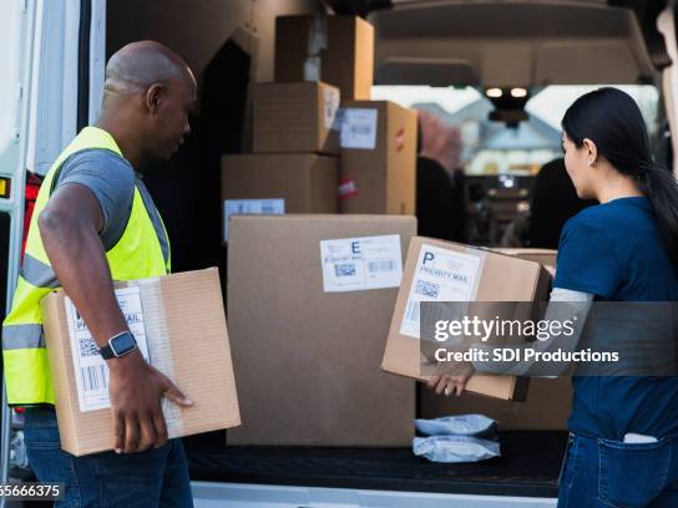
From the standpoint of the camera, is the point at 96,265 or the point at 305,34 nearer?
the point at 96,265

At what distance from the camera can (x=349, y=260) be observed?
3201 millimetres

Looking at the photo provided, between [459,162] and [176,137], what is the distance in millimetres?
27231

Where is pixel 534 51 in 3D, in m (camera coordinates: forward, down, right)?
(5.71, -1.08, 1.04)

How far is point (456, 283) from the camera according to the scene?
100 inches

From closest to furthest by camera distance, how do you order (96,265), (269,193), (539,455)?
(96,265)
(539,455)
(269,193)

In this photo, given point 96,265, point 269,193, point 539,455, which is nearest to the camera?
point 96,265

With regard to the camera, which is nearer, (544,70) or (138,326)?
(138,326)

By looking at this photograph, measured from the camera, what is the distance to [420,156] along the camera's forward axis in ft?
17.3

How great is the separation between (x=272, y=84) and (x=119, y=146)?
2053 mm

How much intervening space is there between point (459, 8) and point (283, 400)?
109 inches

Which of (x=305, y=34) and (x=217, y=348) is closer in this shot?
(x=217, y=348)

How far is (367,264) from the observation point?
3198 millimetres

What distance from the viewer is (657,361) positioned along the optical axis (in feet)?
6.80

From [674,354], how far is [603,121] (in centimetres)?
48

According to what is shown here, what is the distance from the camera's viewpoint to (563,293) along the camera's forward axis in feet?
6.71

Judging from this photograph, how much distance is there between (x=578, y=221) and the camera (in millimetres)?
2038

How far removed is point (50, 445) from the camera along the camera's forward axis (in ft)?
6.61

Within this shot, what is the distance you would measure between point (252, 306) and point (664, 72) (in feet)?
9.79

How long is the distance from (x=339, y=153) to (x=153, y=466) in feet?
7.71

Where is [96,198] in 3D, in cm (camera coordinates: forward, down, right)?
(188, -10, -42)

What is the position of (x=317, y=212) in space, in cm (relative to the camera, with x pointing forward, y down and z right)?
(396, -15, -8)

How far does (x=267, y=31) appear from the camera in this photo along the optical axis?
177 inches
